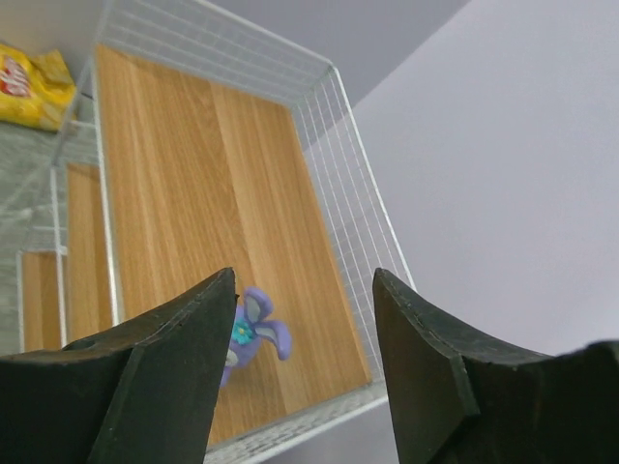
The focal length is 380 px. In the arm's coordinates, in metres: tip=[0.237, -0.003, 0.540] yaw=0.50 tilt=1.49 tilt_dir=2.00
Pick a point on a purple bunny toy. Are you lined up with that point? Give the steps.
Purple bunny toy: pixel (250, 329)
Spot straight below the gripper: (185, 348)
Offset right in the picture ≈ 0.012 m
Offset up in the picture ≈ -0.002 m
Picture right, in the arm's axes = (cos(yaw), sin(yaw)) = (cos(0.50), sin(0.50)) = (0.878, 0.479)
Picture up, in the arm's axes = (-sin(yaw), cos(yaw)) = (-0.479, 0.878)
Move = offset right × picture right + offset up × picture up = 0.012 × (0.878, 0.479) + (-0.002) × (-0.479, 0.878) = (0.011, 0.004) m
Target = tip + move = (0.237, -0.003) + (0.011, 0.004) = (0.248, 0.001) m
Distance to move = √(0.011² + 0.004²) = 0.012 m
Lined up (within 0.02 m)? 0.012 < 0.02, so yes
